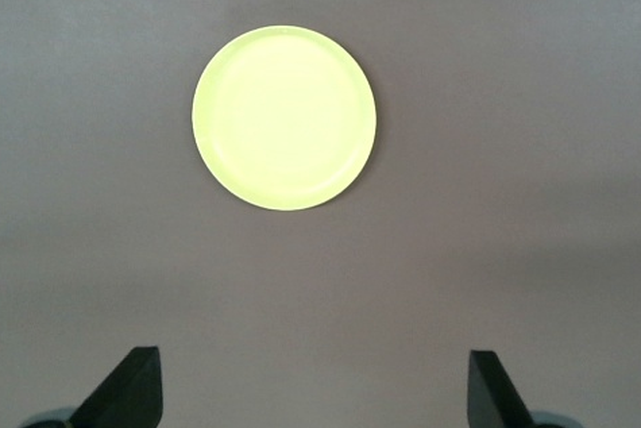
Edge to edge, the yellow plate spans 185 millimetres.
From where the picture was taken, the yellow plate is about 532 millimetres away.
